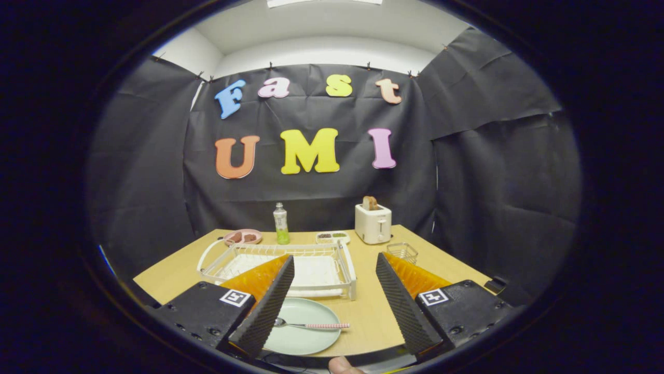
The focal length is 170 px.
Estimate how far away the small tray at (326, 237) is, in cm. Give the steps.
Actual span ≈ 16.3 cm
Edge pixels: (315, 237), (349, 237)
Span in the image = 349 - 315 = 34 px
Depth = focal length * actual span / span in the image = 170 * 16.3 / 34 = 81.5 cm
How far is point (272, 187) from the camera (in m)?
0.936
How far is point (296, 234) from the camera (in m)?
0.840
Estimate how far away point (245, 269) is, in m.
0.418
